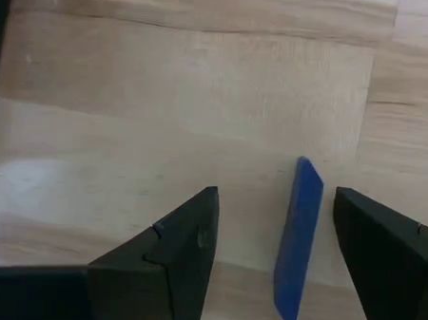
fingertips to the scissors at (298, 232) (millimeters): 13
